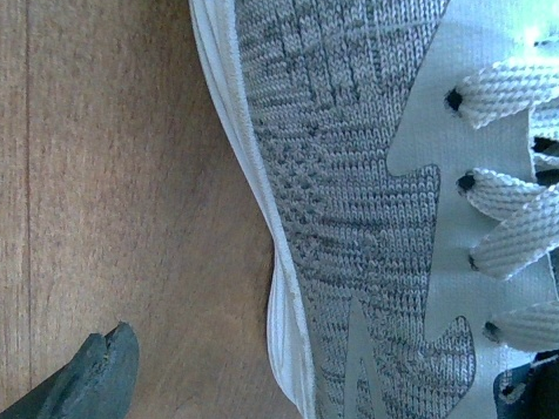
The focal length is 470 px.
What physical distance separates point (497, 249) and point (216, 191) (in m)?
0.099

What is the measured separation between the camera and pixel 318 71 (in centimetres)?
8.8

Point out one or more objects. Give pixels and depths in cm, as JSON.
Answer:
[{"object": "sneaker", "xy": [377, 189], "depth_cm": 8.6}]

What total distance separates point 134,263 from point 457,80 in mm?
121

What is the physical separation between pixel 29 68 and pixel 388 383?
0.116 m

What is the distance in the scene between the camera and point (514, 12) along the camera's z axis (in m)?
0.070

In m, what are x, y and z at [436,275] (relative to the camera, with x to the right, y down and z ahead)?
(0.028, 0.012, 0.082)

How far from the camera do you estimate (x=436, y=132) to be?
7.7 centimetres

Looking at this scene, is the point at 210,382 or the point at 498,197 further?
the point at 210,382

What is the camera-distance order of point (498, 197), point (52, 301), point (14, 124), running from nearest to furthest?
point (498, 197) → point (14, 124) → point (52, 301)

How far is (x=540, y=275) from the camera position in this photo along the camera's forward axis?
0.241 ft

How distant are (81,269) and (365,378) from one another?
0.101m

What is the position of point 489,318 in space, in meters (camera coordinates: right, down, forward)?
(0.036, 0.019, 0.079)

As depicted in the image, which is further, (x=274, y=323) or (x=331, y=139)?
(x=274, y=323)

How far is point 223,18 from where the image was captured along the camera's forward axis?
0.339ft

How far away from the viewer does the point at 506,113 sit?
7.1 cm

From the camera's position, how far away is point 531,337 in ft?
0.244

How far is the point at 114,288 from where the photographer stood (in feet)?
0.532
